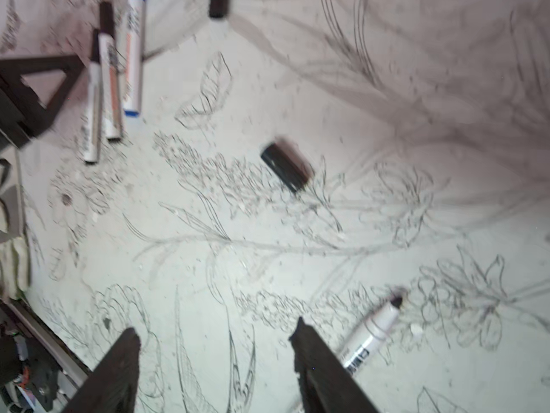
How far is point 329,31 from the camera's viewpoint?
0.183 m

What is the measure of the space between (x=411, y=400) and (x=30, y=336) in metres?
0.491

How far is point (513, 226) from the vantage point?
6.48 inches

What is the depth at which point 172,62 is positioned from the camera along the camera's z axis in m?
0.234

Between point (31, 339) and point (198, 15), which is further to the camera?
point (31, 339)

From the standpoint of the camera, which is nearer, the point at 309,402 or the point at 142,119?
the point at 309,402

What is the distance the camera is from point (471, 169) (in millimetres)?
167

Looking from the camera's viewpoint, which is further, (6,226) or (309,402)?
(6,226)

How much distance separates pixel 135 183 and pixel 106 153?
55mm

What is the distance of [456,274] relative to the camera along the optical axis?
0.176 meters

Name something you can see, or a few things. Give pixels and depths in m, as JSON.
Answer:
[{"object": "bare pen", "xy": [373, 330], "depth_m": 0.184}]

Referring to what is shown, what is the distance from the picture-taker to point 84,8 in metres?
0.275

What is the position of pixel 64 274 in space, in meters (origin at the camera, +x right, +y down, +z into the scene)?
(-0.278, 0.086, 0.341)

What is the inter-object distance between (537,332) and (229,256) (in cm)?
17.0

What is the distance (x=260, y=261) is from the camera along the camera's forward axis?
8.70 inches

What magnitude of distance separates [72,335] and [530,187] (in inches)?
17.94

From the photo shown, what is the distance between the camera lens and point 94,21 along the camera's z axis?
270 mm

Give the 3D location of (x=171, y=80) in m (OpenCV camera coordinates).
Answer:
(-0.092, -0.105, 0.236)
